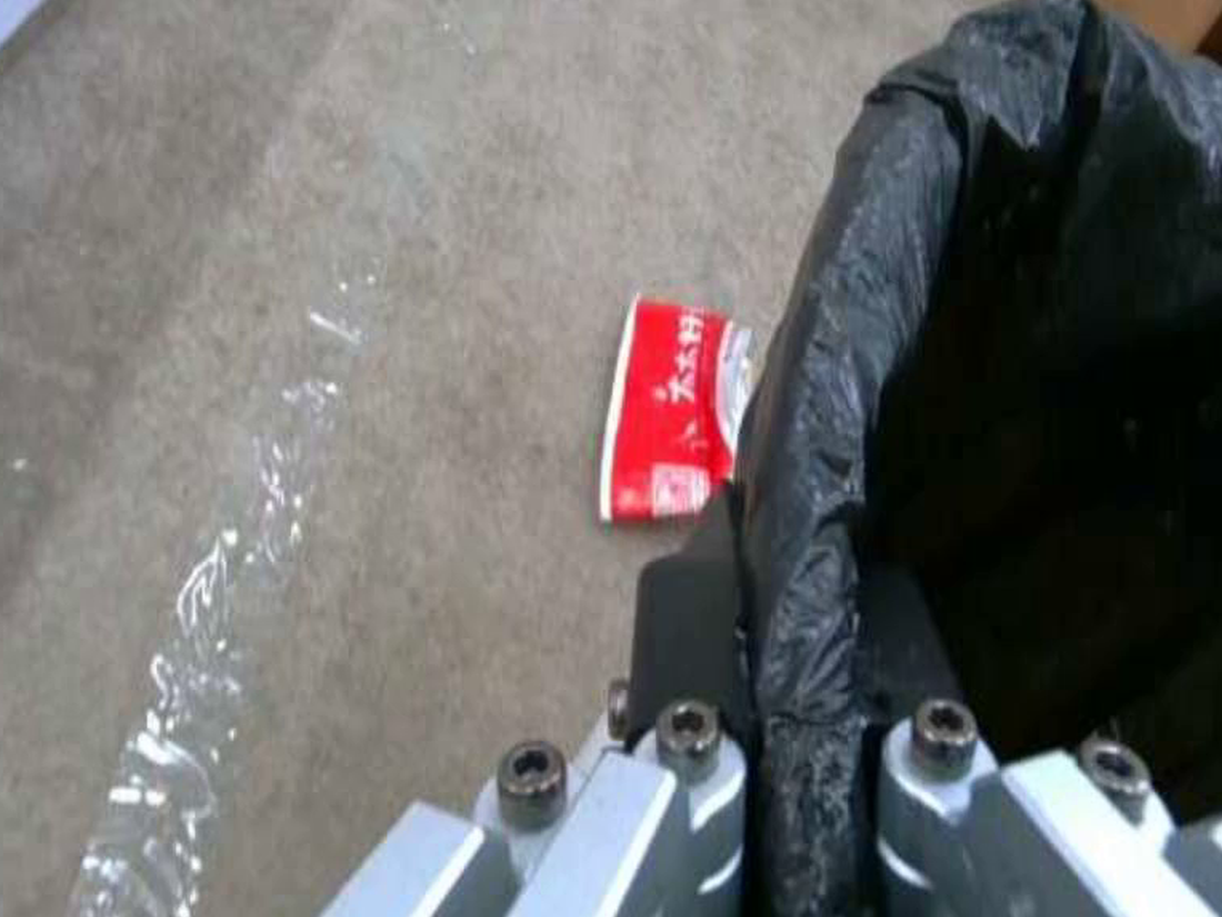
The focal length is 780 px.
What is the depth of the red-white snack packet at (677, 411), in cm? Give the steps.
True span: about 14.5 cm
Opposite edges: (659, 517), (696, 307)
Apparent span = sqrt((696 - 659)^2 + (517 - 307)^2) = 213 px
Distance from the camera = focal length * true span / apparent span = 780 * 14.5 / 213 = 53.1 cm
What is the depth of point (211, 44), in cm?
55.1
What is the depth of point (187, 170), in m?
0.50
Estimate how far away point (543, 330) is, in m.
0.56
